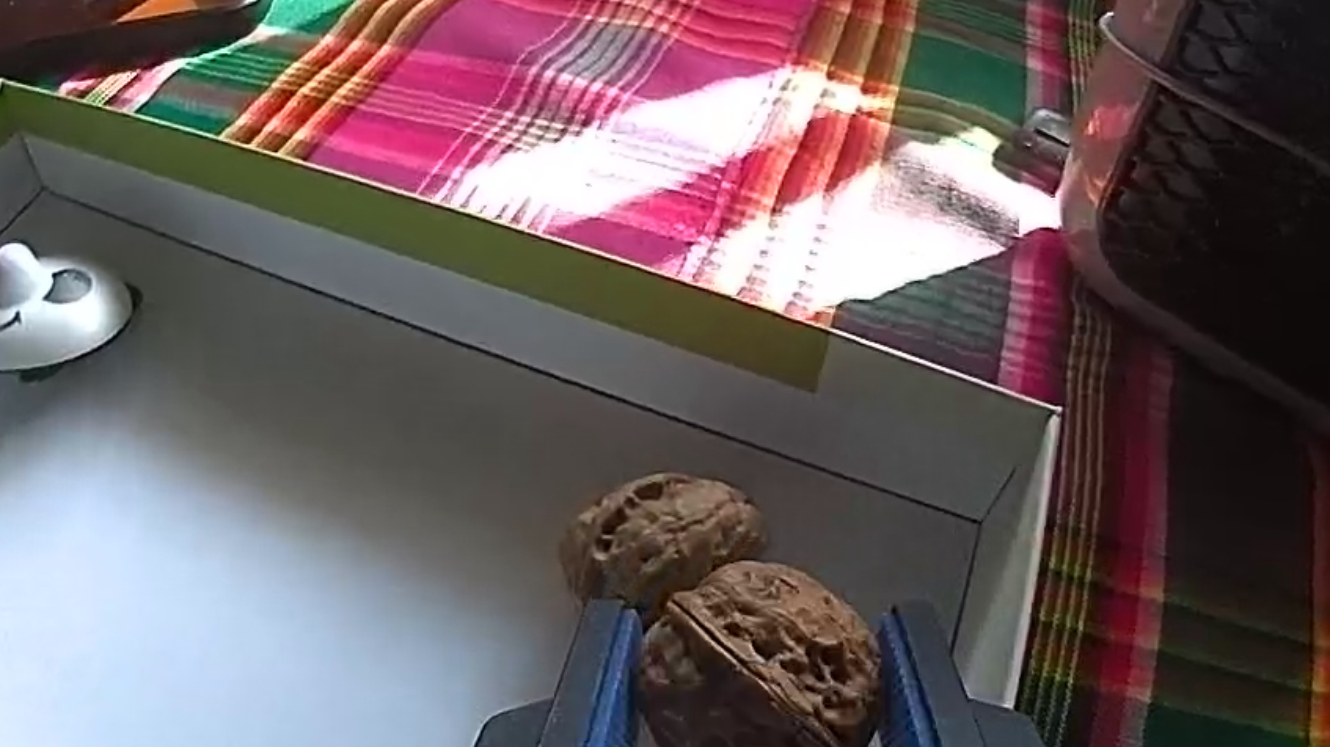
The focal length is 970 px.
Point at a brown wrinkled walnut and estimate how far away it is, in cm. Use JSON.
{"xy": [655, 535], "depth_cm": 13.1}
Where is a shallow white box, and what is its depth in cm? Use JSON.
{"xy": [219, 592], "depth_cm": 14.2}
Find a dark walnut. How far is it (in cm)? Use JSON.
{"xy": [759, 669], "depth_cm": 10.4}
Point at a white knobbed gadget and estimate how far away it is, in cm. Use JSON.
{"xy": [35, 308], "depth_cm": 14.7}
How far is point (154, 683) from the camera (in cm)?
13.1
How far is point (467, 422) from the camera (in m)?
0.17
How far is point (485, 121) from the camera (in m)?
0.22
